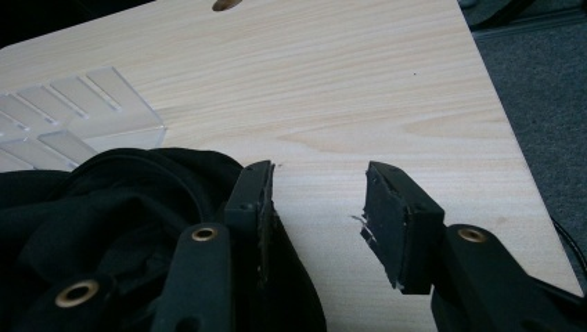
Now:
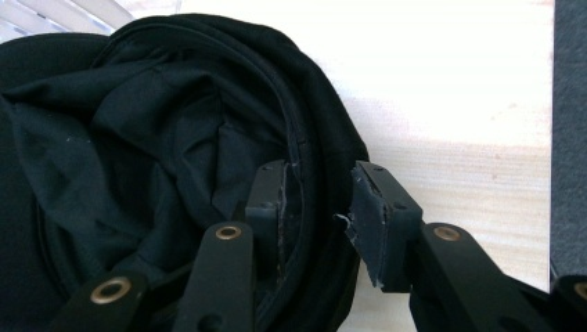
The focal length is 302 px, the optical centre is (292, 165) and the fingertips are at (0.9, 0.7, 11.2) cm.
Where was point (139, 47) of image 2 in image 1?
[97, 181]
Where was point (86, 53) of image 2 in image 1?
[41, 188]
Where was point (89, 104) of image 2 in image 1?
[21, 241]
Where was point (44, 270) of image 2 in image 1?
out of view
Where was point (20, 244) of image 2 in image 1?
out of view
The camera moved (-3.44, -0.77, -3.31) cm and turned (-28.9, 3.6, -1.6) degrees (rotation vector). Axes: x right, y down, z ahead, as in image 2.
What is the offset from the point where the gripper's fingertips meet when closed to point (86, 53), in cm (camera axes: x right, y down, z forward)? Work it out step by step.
Match in image 1: (41, 188)
Lens distortion: small
Without the rotation = (41, 188) rotated by (28.9, -3.6, 1.6) degrees = (-21, 14)
Shift in x = -21 - 86 = -107 px
Pixels from centre = -21 - 292 = -313 px
Depth = (focal length · move right - pixels from centre · move ahead) / shift = (302 · (-3.44) - (-313) · (-3.31)) / (-107) = (-1038.88 - 1036.03) / (-107) = -2074.91 / (-107) = 19.4 cm
Right of the camera ≈ -13.4 cm
Down from the camera ≈ -7.3 cm
Offset = (right, down, depth) - fingertips = (-13.4, -7.3, 19.4) - (0.9, 0.7, 11.2) = (-14.3, -8.0, 8.2) cm
Between the fingers? no
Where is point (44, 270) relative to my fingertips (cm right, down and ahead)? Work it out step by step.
Match in image 1: out of view, so can't triangulate
Depth ≈ 18.5 cm
Right of the camera ≈ -15.4 cm
Down from the camera ≈ 6.5 cm
Offset = (right, down, depth) - fingertips = (-15.4, 6.5, 18.5) - (0.9, 0.7, 11.2) = (-16.3, 5.8, 7.3) cm
Between the fingers? no
